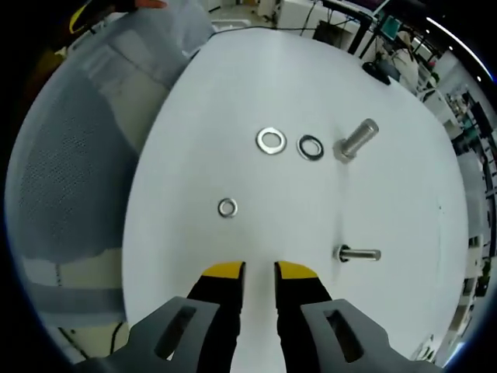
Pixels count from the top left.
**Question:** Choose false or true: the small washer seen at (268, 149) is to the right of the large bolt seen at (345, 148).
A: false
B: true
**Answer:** A

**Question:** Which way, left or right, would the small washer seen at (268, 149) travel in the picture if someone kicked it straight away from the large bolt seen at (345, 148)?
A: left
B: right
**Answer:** A

